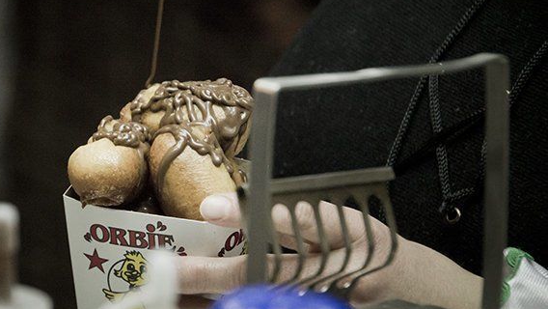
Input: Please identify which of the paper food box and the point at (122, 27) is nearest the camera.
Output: The paper food box.
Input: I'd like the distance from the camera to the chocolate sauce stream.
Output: 86.5 centimetres.
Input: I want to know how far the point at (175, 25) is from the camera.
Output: 87.7 centimetres.
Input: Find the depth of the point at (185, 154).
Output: 77.1 centimetres.
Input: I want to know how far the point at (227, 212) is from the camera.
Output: 71.0 centimetres.
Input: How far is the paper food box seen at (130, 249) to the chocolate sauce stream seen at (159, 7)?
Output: 18.8 centimetres.
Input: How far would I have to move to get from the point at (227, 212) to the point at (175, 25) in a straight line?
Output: 20.6 centimetres.
